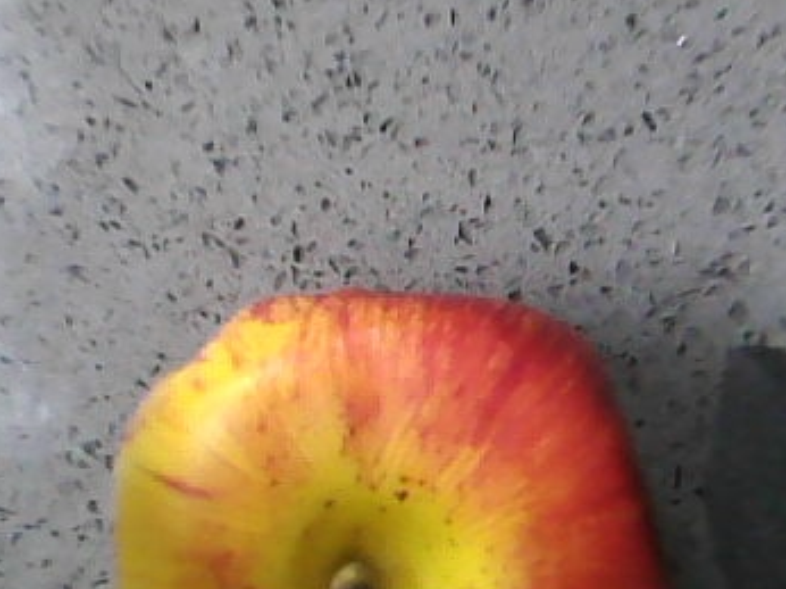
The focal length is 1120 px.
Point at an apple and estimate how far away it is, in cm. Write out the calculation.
Position in the image: (387, 524)
Opposite edges: (116, 507), (646, 507)
Size in the image = 646 − 116 = 530 px
Real size ≈ 5.5 cm
Distance from the camera = focal length × real size ÷ size in the image = 1120 × 5.5 ÷ 530 = 11.6 cm
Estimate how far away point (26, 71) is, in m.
0.189
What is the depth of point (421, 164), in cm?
17.8
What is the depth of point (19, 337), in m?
0.183
